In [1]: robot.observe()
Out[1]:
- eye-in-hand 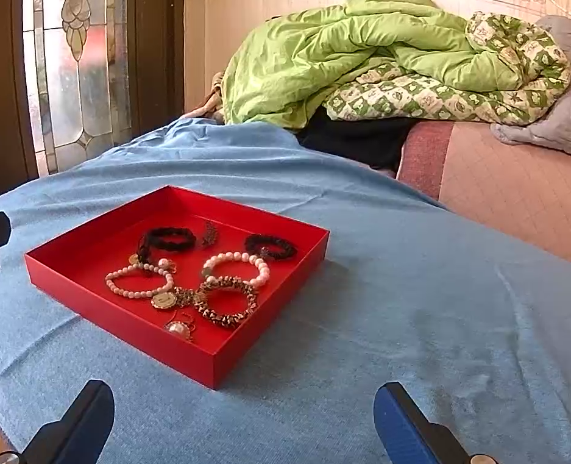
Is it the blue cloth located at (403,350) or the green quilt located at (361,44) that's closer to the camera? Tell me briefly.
Closer: the blue cloth
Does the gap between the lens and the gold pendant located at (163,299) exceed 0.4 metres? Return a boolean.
false
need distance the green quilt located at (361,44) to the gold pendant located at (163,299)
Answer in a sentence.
It's about 0.719 metres.
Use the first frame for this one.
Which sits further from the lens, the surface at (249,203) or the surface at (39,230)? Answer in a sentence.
The surface at (249,203) lies farther out.
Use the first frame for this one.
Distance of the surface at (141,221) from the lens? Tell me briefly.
Estimated at 0.462 metres.
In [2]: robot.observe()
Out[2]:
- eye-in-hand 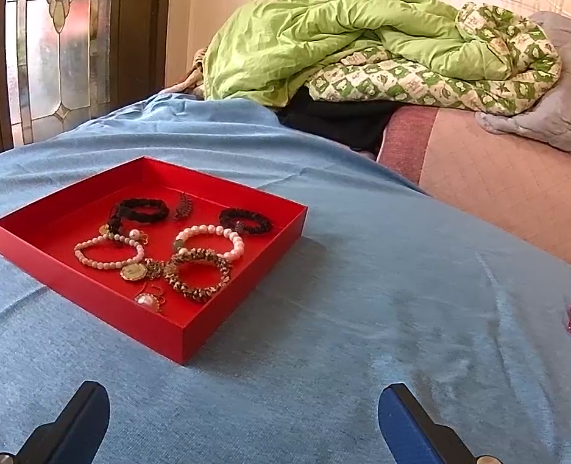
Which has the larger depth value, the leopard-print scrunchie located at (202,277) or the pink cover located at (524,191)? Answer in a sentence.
The pink cover lies farther out.
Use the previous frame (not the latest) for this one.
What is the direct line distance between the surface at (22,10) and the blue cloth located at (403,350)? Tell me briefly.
About 1.154 metres apart.
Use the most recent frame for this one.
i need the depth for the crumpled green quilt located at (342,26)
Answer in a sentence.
It's 0.743 metres away.
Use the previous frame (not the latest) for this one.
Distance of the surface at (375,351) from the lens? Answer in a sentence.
Its depth is about 0.304 metres.
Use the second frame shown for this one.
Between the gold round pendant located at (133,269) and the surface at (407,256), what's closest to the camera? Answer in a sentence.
The gold round pendant located at (133,269) is closest.
